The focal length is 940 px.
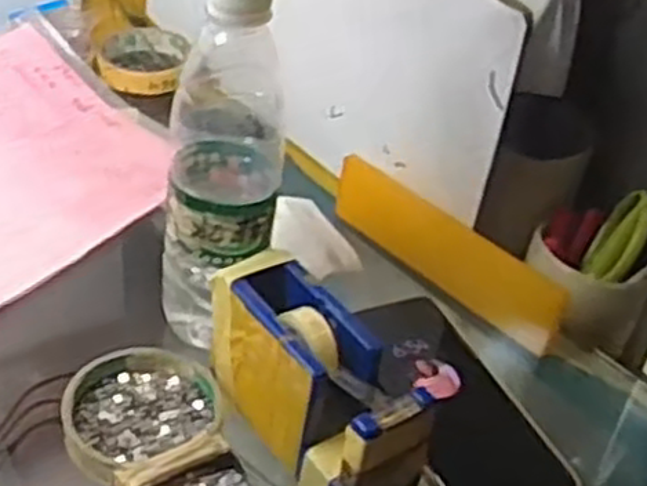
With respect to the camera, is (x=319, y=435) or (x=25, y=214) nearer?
(x=319, y=435)

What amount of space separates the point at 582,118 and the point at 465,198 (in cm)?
12.5

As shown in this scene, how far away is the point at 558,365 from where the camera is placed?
0.618 m

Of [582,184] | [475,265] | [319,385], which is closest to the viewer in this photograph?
[319,385]

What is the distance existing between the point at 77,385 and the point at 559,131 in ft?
1.293

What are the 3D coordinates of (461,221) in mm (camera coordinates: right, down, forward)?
(92, -14, 631)

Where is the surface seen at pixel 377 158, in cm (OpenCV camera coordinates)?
(3.9, -6.2, 69.2)

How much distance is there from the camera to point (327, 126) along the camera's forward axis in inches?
28.64

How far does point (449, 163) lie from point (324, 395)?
0.754 feet

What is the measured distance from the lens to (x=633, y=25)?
2.052ft

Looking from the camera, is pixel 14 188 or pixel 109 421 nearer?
pixel 109 421

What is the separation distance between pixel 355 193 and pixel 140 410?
24.3cm

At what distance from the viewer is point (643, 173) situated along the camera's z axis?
64.9cm

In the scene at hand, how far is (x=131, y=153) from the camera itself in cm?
71.2

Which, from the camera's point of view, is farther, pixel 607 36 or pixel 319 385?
pixel 607 36

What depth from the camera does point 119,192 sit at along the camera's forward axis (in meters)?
0.672

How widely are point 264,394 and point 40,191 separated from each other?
0.864 ft

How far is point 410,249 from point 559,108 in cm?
15.8

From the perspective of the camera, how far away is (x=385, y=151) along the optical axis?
68.2 centimetres

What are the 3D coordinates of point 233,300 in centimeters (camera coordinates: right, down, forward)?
(-4.8, 3.0, 49.9)

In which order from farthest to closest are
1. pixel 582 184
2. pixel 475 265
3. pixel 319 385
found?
pixel 582 184, pixel 475 265, pixel 319 385

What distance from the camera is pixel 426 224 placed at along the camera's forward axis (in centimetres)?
64.3

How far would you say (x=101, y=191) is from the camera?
26.39 inches
